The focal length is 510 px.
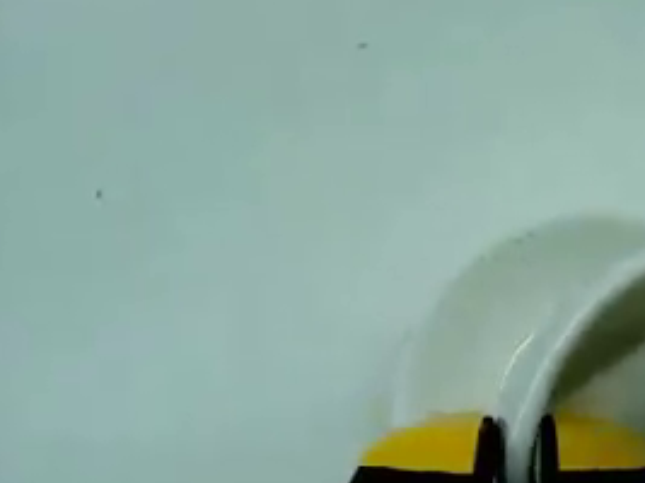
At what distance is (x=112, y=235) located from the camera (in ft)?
0.734

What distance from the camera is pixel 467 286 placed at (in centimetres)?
18.1

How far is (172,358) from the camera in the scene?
201mm

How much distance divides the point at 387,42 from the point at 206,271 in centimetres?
13.4

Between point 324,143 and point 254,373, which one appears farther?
point 324,143

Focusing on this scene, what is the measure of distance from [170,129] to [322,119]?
7.6 cm

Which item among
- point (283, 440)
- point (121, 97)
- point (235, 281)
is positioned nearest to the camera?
point (283, 440)

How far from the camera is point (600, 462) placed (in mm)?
77

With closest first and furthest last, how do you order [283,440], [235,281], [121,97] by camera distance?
[283,440], [235,281], [121,97]

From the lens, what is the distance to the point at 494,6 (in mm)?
230

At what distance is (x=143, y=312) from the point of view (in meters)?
0.209

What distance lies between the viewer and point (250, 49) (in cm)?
24.4

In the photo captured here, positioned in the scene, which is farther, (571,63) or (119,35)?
(119,35)

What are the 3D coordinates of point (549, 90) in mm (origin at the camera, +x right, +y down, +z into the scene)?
(102, -69, 209)

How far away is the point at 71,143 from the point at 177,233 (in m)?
0.090

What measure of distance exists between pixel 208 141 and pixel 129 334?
92 millimetres

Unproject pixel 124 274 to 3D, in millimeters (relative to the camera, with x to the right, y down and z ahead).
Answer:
(-90, 16, 217)

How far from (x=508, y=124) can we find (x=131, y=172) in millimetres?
177

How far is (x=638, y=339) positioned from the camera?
0.117m

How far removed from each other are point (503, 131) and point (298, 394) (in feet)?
0.455

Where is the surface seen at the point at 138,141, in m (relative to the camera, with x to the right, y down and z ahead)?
(-0.093, -0.044, 0.237)

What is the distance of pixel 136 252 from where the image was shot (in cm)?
21.8

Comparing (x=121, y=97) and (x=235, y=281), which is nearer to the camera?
(x=235, y=281)
